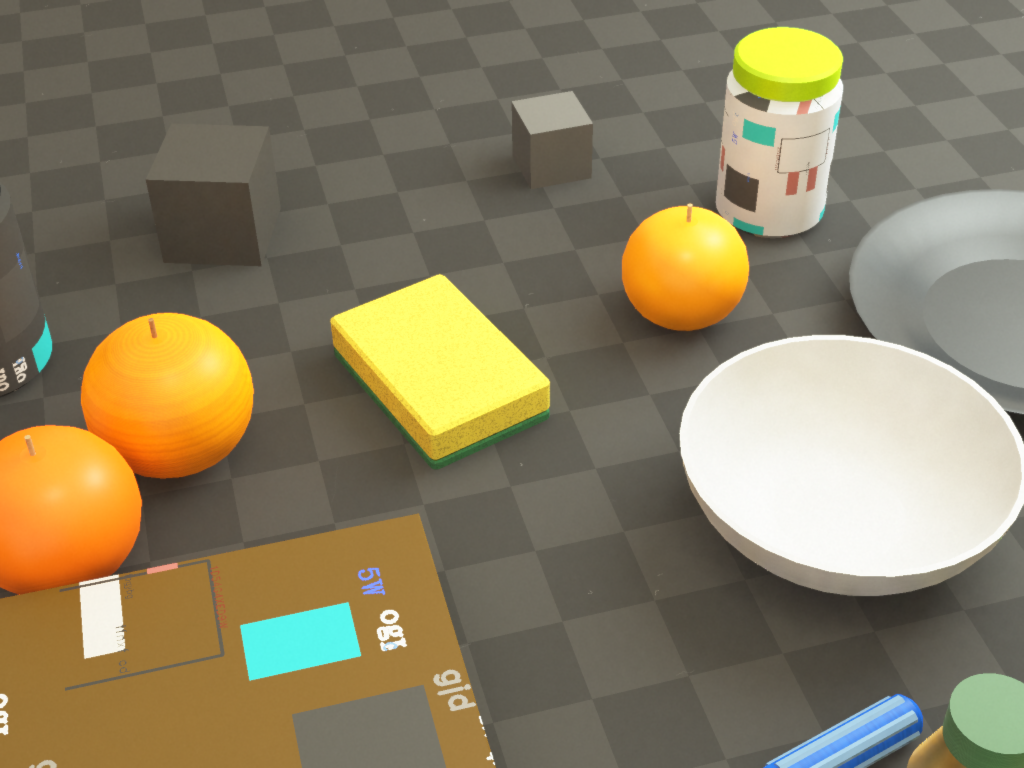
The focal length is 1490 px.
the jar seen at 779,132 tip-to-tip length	0.12m
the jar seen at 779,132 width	0.06m
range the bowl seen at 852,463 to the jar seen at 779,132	0.20m
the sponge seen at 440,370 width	0.07m
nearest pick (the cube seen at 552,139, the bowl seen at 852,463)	The bowl
